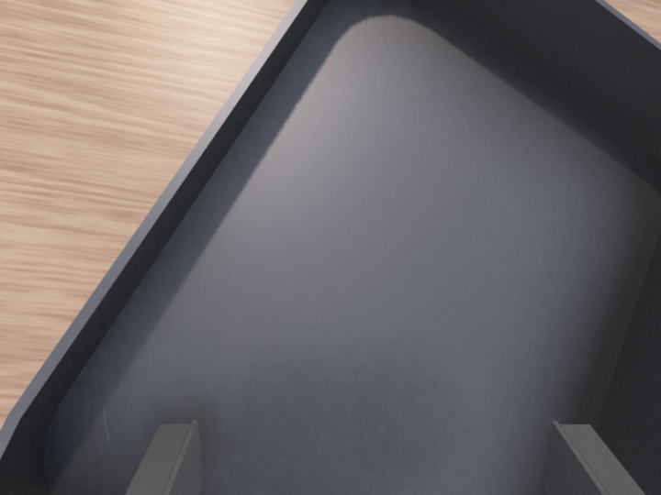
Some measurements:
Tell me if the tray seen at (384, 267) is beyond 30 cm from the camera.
No
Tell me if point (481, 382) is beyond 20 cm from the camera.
No
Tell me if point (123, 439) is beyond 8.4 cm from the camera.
Yes
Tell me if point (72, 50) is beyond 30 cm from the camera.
No
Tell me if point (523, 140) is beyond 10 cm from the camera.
Yes
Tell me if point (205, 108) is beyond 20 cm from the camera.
No
